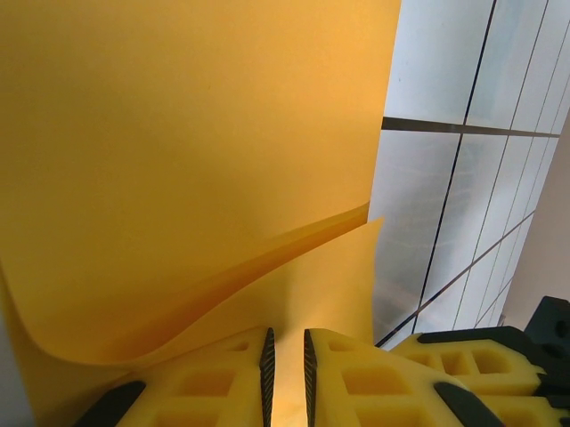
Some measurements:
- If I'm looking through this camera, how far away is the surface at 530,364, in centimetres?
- Looks like 11.8 centimetres.
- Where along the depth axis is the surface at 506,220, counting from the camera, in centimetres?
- Somewhere near 32.8 centimetres.
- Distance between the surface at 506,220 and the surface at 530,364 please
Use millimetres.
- About 249 millimetres.
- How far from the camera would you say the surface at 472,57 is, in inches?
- 5.9 inches.
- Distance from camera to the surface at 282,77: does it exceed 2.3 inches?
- yes
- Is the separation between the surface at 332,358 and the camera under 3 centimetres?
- no
